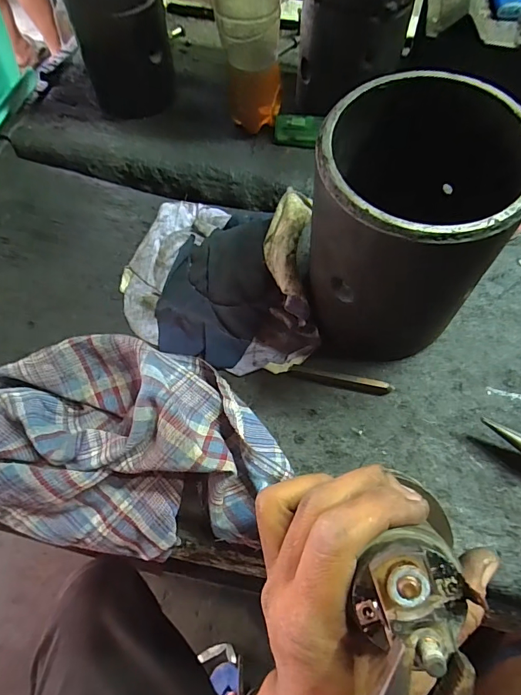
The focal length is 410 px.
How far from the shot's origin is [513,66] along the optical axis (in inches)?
14.03

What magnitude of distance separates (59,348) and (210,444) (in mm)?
119

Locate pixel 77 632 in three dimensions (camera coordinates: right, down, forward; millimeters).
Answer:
(-193, 301, 414)

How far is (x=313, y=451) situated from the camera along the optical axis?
268 millimetres

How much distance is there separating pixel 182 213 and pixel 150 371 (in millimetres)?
175

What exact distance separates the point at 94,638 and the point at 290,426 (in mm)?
337

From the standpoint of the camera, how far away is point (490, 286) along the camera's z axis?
0.33m

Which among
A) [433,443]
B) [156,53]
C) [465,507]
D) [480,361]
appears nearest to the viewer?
[465,507]

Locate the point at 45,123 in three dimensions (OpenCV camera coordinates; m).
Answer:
(-0.202, -0.208, 0.430)

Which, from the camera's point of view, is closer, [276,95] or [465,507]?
[465,507]

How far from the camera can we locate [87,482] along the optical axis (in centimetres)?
24.0

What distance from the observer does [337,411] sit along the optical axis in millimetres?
283

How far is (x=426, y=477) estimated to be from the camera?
25.6 centimetres

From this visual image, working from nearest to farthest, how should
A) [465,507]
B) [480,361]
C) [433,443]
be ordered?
[465,507]
[433,443]
[480,361]

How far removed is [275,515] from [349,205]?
0.507 feet

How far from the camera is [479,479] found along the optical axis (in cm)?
25.5

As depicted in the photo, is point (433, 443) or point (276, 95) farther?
point (276, 95)

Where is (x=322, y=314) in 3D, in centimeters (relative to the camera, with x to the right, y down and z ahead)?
(4.5, -2.2, 29.7)

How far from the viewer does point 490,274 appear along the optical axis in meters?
0.33

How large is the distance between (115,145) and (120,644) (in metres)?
0.49

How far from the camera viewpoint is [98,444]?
9.58 inches

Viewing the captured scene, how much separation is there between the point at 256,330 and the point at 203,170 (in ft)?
0.60

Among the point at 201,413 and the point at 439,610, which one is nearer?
the point at 439,610
